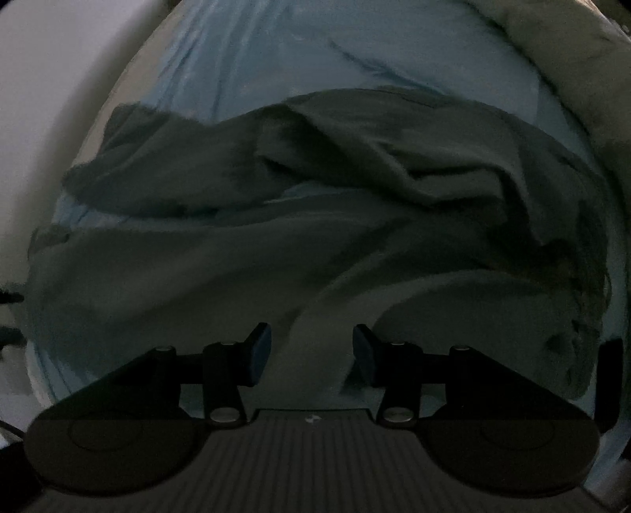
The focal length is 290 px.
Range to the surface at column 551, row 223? 10.1 in
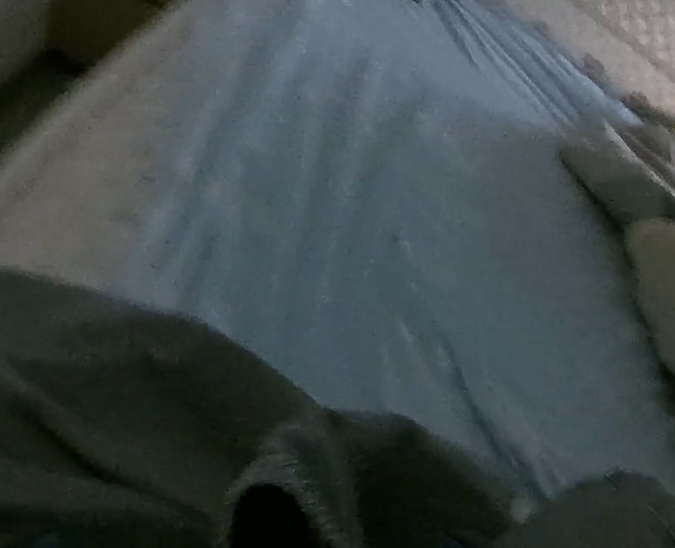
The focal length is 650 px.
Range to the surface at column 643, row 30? 54.9 in
